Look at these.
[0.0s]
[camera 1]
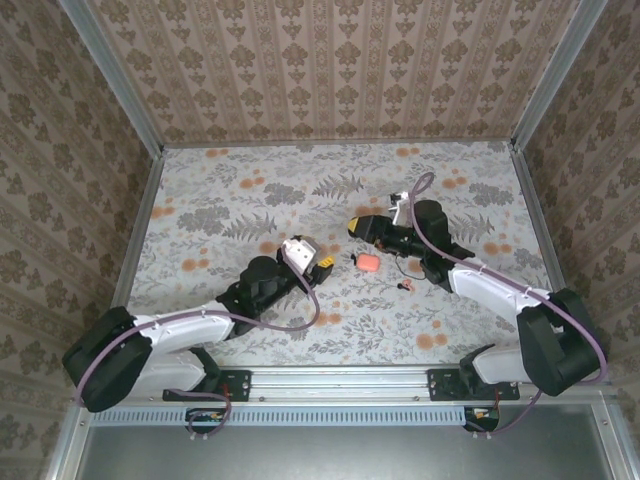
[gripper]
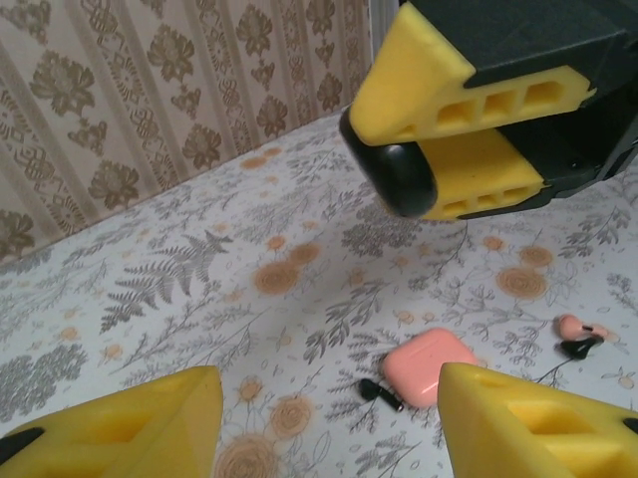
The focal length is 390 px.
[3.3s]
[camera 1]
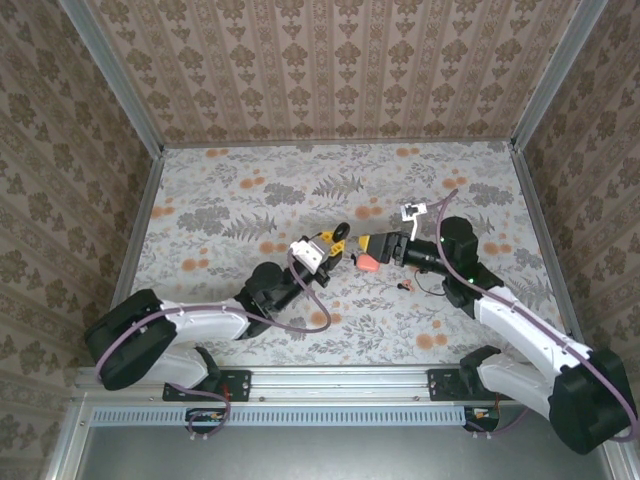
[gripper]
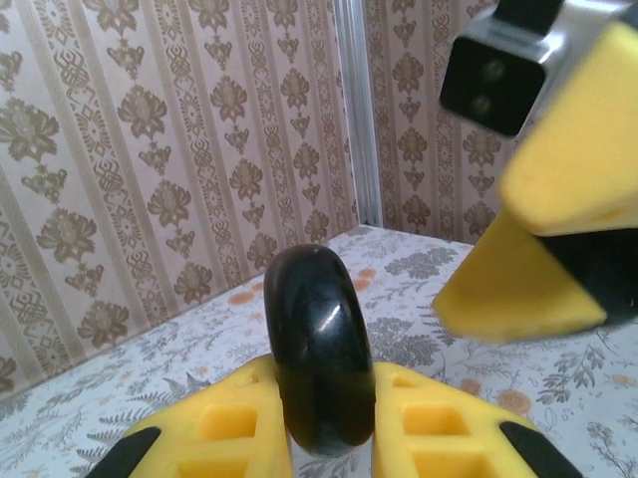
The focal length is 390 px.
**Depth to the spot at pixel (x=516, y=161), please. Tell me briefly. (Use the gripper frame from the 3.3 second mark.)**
Somewhere near 8.1 cm.

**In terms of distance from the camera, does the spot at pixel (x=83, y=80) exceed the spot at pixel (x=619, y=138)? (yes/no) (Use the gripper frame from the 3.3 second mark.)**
Yes.

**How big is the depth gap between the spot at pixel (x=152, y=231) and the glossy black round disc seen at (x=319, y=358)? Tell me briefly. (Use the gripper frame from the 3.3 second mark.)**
50.8 cm.

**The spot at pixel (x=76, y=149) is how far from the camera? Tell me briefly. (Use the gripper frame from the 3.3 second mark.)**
Estimated at 49.5 cm.

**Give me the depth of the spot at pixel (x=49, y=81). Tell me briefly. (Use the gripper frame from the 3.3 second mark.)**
Depth: 46.4 cm.

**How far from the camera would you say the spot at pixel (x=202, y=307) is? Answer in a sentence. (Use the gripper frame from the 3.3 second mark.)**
The camera is 60.1 cm from the spot at pixel (x=202, y=307).

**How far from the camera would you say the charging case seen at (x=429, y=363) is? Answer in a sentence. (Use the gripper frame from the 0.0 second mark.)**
That's 25.8 cm.

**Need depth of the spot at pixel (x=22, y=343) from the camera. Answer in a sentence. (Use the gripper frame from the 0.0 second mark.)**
The spot at pixel (x=22, y=343) sits about 34.7 cm away.

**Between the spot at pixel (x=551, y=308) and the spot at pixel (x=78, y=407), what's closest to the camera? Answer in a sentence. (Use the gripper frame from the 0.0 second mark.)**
That's the spot at pixel (x=78, y=407).

